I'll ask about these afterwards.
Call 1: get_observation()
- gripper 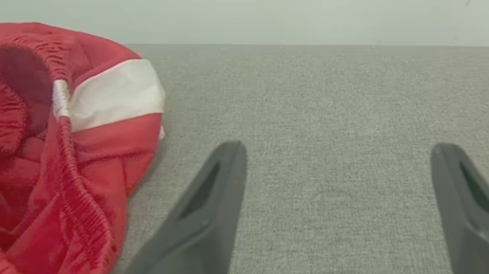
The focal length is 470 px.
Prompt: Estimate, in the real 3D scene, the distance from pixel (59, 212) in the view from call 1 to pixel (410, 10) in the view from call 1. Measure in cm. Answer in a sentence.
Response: The segment joining pixel (59, 212) in the view from call 1 and pixel (410, 10) in the view from call 1 has a length of 54.6 centimeters.

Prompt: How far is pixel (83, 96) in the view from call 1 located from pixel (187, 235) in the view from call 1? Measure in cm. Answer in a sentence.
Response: Taking depth into account, pixel (83, 96) in the view from call 1 and pixel (187, 235) in the view from call 1 are 21.3 centimeters apart.

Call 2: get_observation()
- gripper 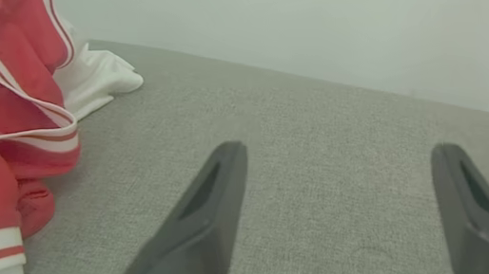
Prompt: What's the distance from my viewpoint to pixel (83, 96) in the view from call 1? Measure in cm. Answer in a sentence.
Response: Pixel (83, 96) in the view from call 1 sits 27.4 centimeters from the camera.

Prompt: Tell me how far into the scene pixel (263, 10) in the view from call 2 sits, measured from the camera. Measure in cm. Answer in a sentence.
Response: Along the camera's viewing axis, pixel (263, 10) in the view from call 2 is 63.8 centimeters out.

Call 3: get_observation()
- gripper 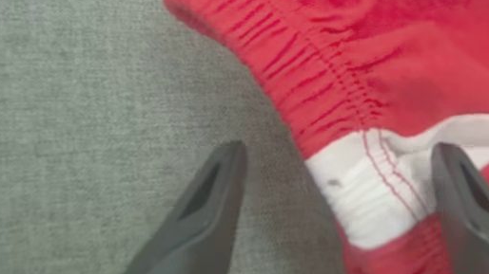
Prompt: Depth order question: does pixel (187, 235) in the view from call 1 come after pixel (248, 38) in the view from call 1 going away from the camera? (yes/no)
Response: No

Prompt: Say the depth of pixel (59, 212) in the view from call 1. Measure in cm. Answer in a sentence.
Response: From where the picture was taken, pixel (59, 212) in the view from call 1 is about 23.7 centimeters away.

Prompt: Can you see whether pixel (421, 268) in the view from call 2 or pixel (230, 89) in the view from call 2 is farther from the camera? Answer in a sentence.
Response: Between pixel (421, 268) in the view from call 2 and pixel (230, 89) in the view from call 2, the greater distance from the camera belongs to pixel (230, 89) in the view from call 2.

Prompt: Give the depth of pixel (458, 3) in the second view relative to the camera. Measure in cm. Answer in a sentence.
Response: The depth at pixel (458, 3) in the second view is 57.9 centimeters.

